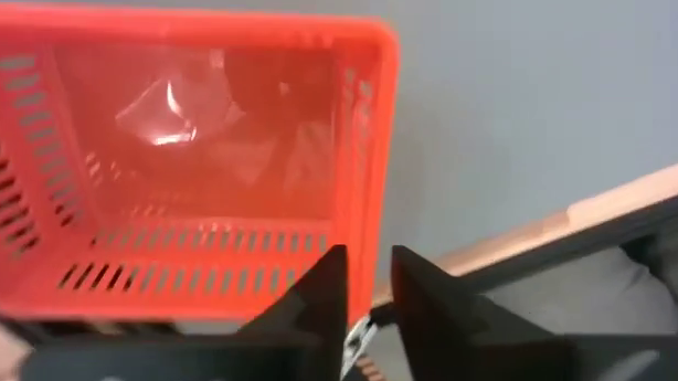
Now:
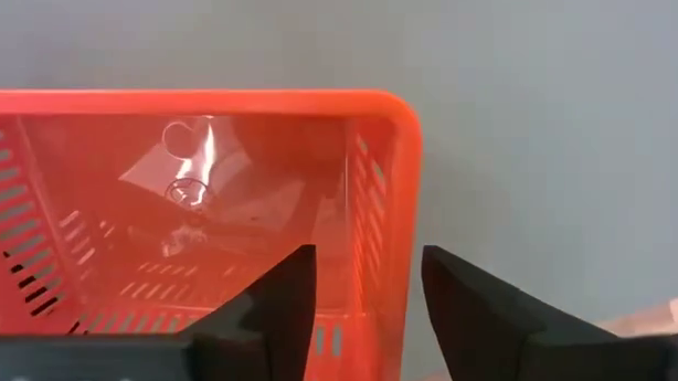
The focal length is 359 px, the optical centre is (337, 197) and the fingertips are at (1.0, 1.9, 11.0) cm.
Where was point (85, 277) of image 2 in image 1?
[100, 197]
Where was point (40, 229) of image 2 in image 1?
[64, 153]
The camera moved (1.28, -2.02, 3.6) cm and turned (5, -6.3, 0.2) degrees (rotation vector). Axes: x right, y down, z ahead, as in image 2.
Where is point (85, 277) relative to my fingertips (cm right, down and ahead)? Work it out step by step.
In image 1: (100, 197)
Lens distortion: small
With the camera's turn undone = (100, 197) rotated by (-5, 6.3, -0.2) degrees = (152, 228)
Shift in x = 152 - 85 = 67 px
Pixels from centre = 152 - 337 = -185 px
Depth = (focal length × move right - pixels from centre × move ahead) / shift = (359 × 1.28 - (-185) × 3.6) / 67 = (459.52 - (-666)) / 67 = 1125.52 / 67 = 16.8 cm
Right of the camera = (x - centre x) × depth / focal length = (85 - 337) × 16.8 / 359 = -11.8 cm
Down from the camera = (y - centre y) × depth / focal length = (277 - 197) × 16.8 / 359 = 3.7 cm
Offset = (right, down, depth) - fingertips = (-11.8, 3.7, 16.8) - (1.0, 1.9, 11.0) = (-12.8, 1.8, 5.8) cm
Is that point where the fingertips would close? no
